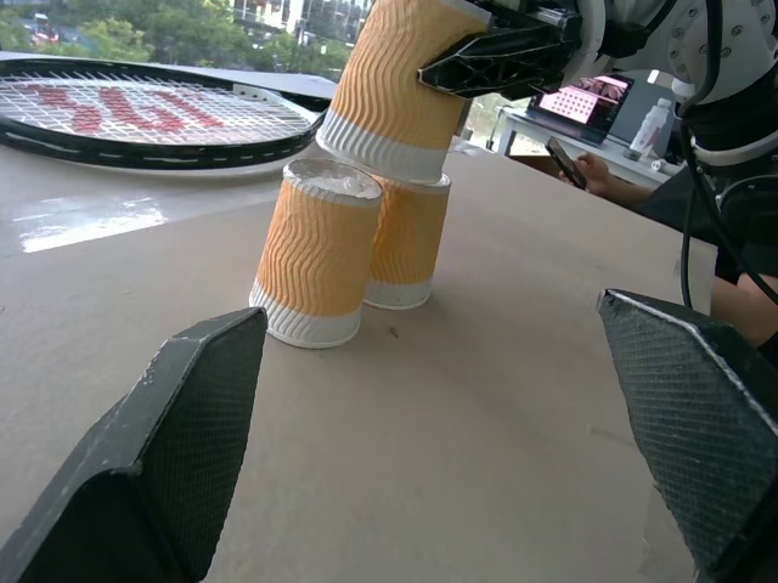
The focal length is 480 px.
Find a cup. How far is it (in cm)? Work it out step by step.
Location: (314, 266)
Endpoints: (295, 345), (343, 165)
Span in the image = sqrt((343 - 295)^2 + (345 - 165)^2) = 186 px
Real span: about 10.3 cm
Depth = focal length * real span / span in the image = 480 * 10.3 / 186 = 26.6 cm
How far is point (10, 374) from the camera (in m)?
0.18
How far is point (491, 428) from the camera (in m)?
0.24
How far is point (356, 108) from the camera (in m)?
0.24
